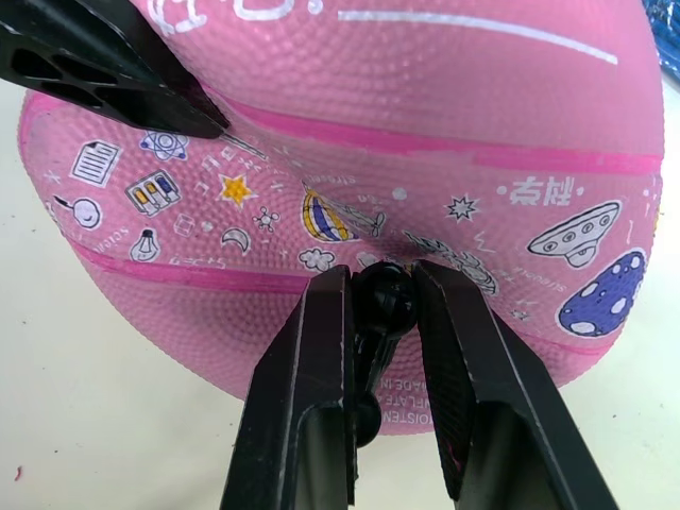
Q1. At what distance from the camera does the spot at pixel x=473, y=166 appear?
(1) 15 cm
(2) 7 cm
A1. (2) 7 cm

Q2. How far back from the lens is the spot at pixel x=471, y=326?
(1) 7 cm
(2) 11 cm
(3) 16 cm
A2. (1) 7 cm

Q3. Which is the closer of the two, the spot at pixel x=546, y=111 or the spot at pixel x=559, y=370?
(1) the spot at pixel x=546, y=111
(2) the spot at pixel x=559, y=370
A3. (1) the spot at pixel x=546, y=111

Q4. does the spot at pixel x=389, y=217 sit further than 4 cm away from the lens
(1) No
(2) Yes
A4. (2) Yes

